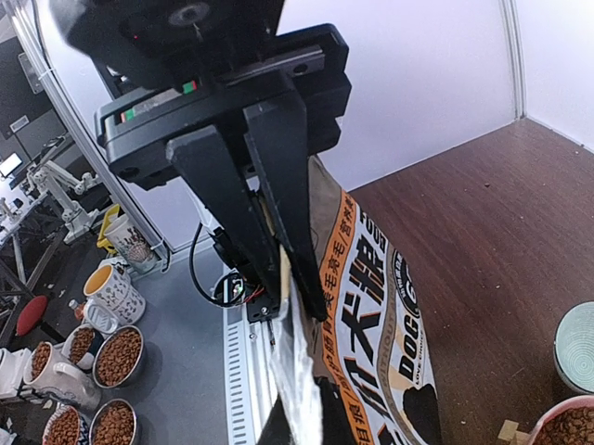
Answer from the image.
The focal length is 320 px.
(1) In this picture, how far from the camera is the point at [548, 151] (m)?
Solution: 0.528 m or so.
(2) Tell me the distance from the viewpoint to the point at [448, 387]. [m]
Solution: Approximately 0.306 m.
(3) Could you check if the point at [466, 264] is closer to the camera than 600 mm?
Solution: yes
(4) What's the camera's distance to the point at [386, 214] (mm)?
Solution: I'd say 580 mm.
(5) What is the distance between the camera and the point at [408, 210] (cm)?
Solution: Around 56.4 cm.
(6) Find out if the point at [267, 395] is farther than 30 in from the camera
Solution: no
